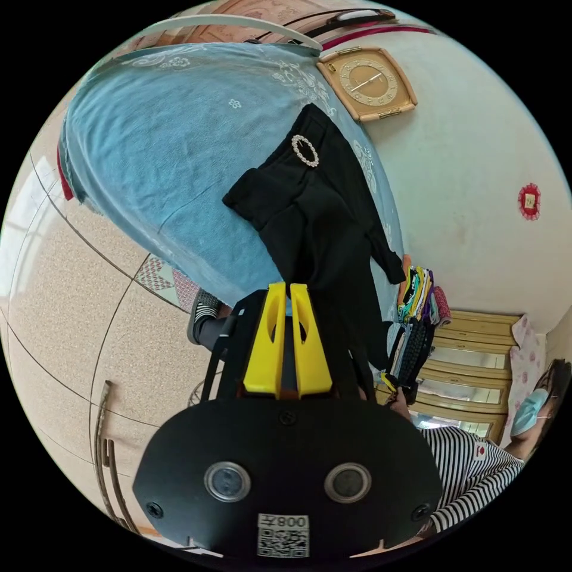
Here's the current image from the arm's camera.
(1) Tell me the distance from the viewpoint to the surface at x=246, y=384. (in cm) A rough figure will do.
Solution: 6
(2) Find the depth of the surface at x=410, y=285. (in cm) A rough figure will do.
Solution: 89
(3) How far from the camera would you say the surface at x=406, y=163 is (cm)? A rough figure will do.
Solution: 55
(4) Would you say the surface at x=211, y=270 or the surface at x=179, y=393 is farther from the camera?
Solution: surface at x=179, y=393
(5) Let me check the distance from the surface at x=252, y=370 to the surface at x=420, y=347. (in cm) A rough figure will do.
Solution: 102
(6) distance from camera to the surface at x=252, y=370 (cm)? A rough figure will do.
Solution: 7
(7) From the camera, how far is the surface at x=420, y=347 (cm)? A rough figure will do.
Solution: 72
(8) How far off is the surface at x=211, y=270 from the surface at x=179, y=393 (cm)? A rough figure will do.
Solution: 71
